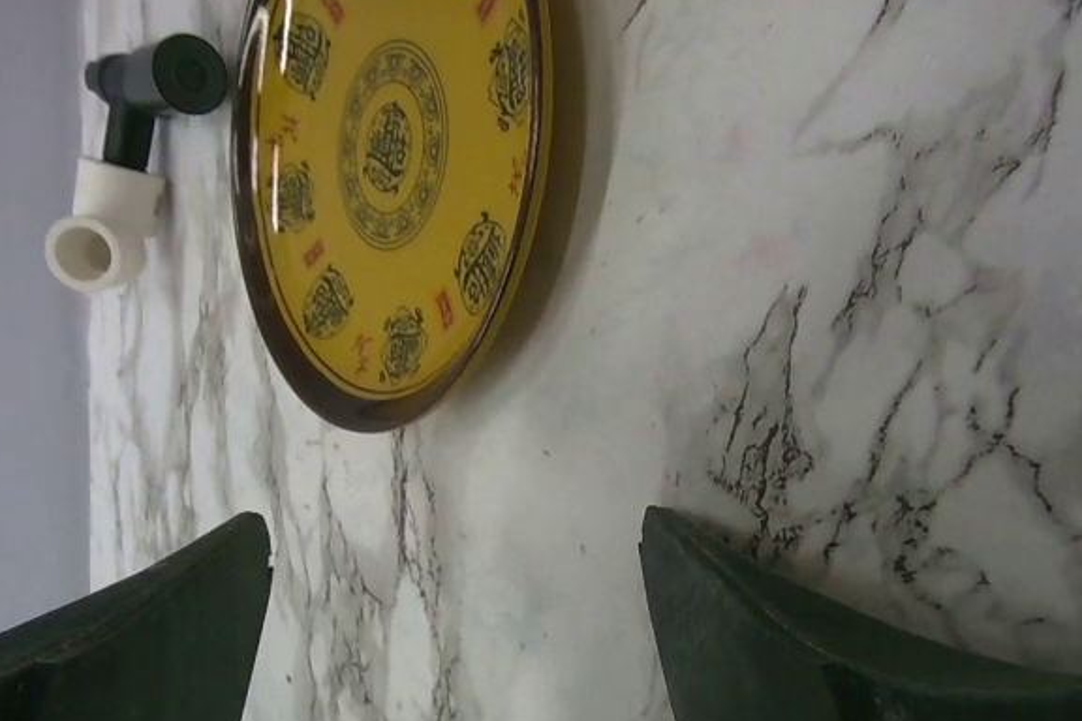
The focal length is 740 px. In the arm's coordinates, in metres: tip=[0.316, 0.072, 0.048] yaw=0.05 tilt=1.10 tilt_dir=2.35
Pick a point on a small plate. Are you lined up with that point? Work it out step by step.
Small plate: pixel (391, 168)
Spot straight below the gripper: (577, 506)
Error right in the image: about -0.066 m
Error up in the image: about 0.084 m
Image right, in the arm's axes = (cos(yaw), sin(yaw)) = (cos(0.05), sin(0.05)) = (0.999, 0.050)
Image up, in the arm's axes = (-sin(yaw), cos(yaw)) = (-0.050, 0.999)
Move = error right * image right + error up * image up = -0.066 * (0.999, 0.050) + 0.084 * (-0.050, 0.999) = (-0.070, 0.081) m
New position = tip + move = (0.316, 0.072) + (-0.070, 0.081) = (0.246, 0.153) m
Distance to move = sqrt((-0.070)^2 + 0.081^2) = 0.107 m
Lined up (within 0.02 m)? 0.107 >= 0.02, so no
